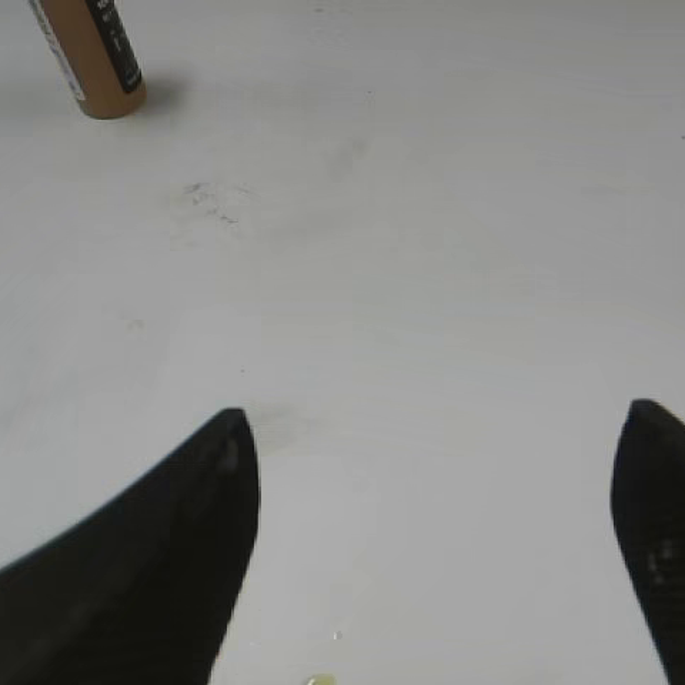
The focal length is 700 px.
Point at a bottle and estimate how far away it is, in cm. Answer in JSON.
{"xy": [83, 29], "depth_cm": 46.8}
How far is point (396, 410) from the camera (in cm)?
37.2
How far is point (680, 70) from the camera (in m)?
0.561
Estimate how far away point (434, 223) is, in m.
0.457
